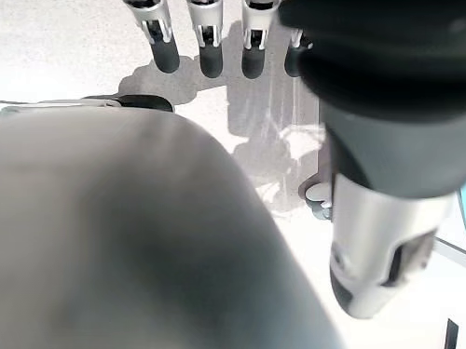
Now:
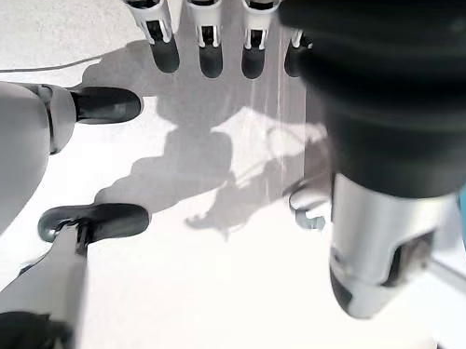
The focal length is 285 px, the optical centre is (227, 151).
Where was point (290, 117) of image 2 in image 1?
[304, 117]
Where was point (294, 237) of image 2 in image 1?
[309, 228]
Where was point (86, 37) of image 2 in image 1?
[125, 51]
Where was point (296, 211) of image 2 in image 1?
[312, 203]
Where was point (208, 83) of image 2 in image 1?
[231, 88]
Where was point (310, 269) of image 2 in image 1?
[325, 257]
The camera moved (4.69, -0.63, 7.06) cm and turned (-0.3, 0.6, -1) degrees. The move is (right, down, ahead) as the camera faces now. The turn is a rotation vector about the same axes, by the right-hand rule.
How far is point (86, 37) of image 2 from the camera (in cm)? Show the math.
In image 1: (125, 51)
Lens distortion: small
Corrected for the turn = (125, 51) rotated by (0.3, -0.6, 1) degrees = (123, 47)
Parallax in x = 123 - 86 = 37 px
Pixels from centre = 123 - 227 = -104 px
Depth = (focal length * move right - pixels from centre * move ahead) / parallax = (285 * 4.69 - (-104) * 7.06) / 37 = (1336.65 - (-734.24)) / 37 = 2070.89 / 37 = 56.0 cm
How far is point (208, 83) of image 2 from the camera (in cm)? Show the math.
In image 1: (231, 88)
Lens distortion: small
Corrected for the turn = (231, 88) rotated by (0.3, -0.6, 1) degrees = (229, 86)
Parallax in x = 229 - 208 = 21 px
Pixels from centre = 229 - 227 = 2 px
Depth = (focal length * move right - pixels from centre * move ahead) / parallax = (285 * 4.69 - 2 * 7.06) / 21 = (1336.65 - 14.12) / 21 = 1322.53 / 21 = 63.0 cm
